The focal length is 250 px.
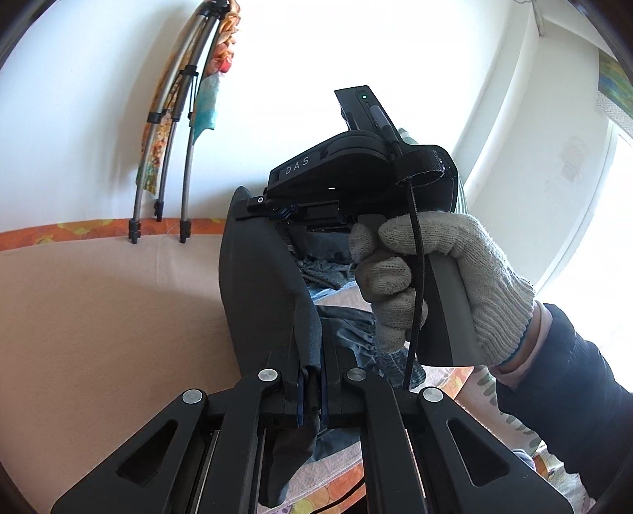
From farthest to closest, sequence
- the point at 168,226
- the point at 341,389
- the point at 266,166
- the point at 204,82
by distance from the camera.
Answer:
the point at 266,166 → the point at 168,226 → the point at 204,82 → the point at 341,389

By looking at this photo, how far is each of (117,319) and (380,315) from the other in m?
0.331

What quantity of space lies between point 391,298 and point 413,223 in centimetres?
4.1

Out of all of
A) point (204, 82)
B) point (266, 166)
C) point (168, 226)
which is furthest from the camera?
point (266, 166)

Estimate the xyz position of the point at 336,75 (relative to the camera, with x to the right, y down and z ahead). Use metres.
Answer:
(0.052, -0.446, 0.479)

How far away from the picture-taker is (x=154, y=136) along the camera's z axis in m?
0.302

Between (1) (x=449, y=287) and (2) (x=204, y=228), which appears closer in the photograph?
(1) (x=449, y=287)

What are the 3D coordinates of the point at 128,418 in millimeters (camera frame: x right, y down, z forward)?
(-202, 173, 159)

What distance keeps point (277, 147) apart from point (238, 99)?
15.5 centimetres

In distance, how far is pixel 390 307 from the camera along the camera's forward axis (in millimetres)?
124

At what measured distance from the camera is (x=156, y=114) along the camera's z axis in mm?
275

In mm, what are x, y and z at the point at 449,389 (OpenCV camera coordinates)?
(266, 262, 381)

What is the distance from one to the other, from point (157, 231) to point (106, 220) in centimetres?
13.6

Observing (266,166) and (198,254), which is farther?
(266,166)

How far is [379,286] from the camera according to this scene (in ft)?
0.397

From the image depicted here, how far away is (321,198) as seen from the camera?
13.5 cm

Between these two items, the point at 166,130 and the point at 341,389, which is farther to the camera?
the point at 166,130

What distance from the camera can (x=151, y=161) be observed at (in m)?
0.352

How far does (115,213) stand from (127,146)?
0.152 m

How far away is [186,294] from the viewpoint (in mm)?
336

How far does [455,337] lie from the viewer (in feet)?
0.361

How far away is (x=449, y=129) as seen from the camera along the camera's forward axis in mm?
787

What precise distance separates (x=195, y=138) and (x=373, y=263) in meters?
0.334
